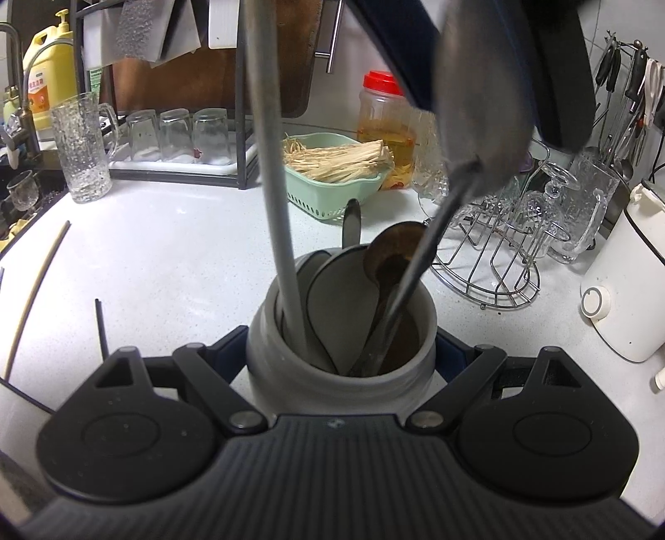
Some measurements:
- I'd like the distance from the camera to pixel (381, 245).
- 102 millimetres
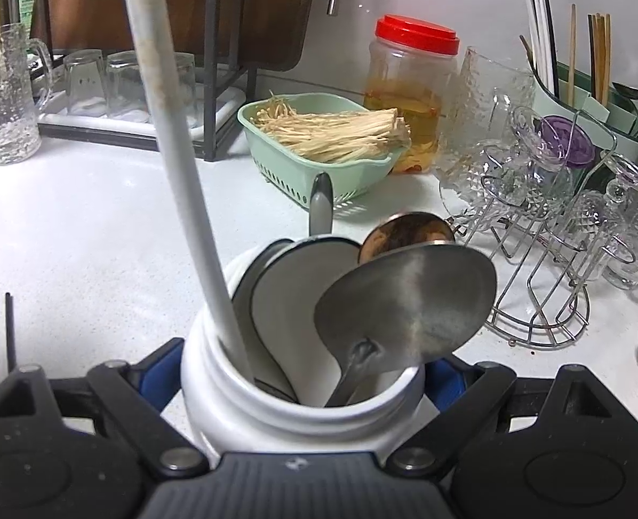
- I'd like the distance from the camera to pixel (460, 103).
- 385 millimetres
